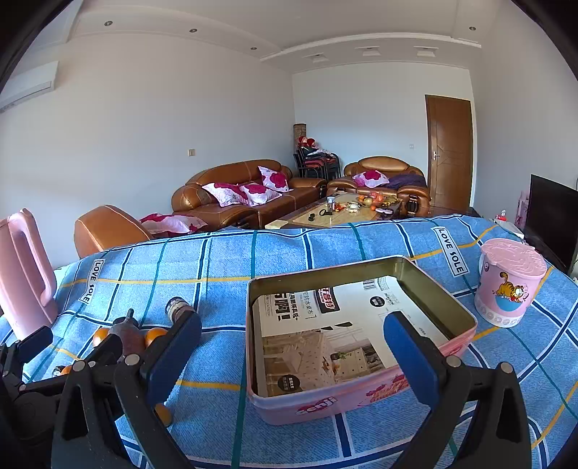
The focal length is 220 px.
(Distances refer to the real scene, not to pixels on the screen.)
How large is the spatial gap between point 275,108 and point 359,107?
1.548 m

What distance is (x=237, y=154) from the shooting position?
9.708 ft

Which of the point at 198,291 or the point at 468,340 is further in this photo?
the point at 198,291

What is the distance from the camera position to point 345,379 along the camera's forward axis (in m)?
0.166

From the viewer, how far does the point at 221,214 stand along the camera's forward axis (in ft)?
6.177

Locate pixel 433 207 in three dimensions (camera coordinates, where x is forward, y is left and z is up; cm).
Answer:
(331.3, -252.0, 72.5)

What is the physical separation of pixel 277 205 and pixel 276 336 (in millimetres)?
2231

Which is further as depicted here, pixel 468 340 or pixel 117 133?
pixel 117 133

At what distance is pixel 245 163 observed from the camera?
9.418 ft

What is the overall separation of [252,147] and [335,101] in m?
1.936

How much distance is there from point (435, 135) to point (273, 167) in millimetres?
2903

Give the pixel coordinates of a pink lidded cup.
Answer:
(508, 283)

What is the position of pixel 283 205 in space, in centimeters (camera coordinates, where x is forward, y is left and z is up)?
(243.8, 8.6, 47.8)

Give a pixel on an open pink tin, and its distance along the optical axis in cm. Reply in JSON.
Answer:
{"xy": [361, 393], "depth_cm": 12.6}

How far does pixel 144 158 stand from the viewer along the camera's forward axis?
6.010 ft

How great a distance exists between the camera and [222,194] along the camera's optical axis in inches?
83.46

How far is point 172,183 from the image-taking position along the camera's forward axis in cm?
220.6

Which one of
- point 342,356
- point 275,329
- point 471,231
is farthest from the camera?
point 471,231

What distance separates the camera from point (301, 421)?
13.3 cm
